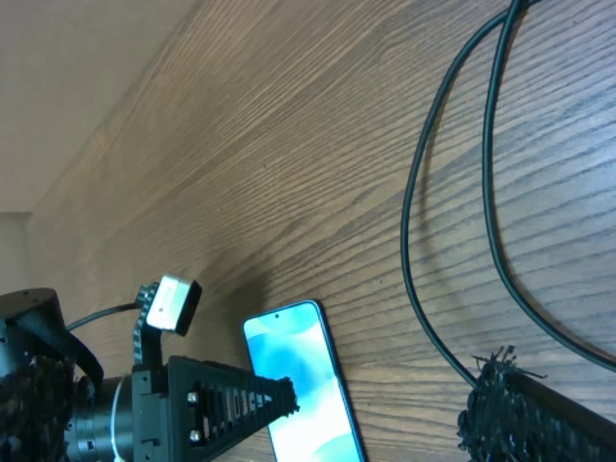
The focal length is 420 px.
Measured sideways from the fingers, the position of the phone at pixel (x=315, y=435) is 30 millimeters to the right.
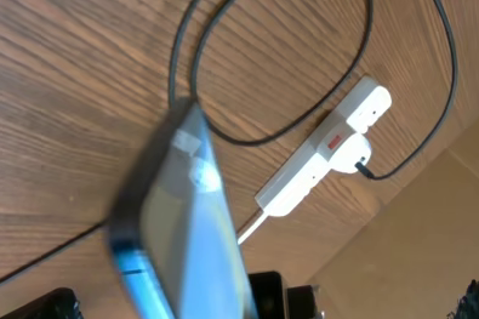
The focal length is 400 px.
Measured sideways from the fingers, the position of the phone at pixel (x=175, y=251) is 22 millimeters to the left.
